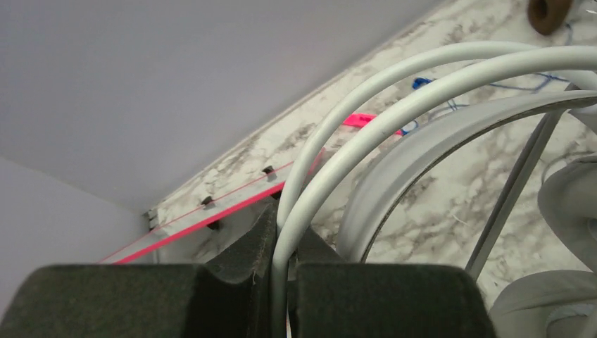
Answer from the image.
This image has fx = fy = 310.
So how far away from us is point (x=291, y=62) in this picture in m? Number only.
0.639
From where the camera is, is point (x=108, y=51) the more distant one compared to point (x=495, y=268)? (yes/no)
yes
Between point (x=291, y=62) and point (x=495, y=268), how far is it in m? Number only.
0.514
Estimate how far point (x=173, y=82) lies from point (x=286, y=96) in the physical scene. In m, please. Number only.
0.241
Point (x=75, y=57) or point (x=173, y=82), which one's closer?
point (x=75, y=57)
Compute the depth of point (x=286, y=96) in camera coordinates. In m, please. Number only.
0.696
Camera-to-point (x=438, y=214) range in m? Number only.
0.457
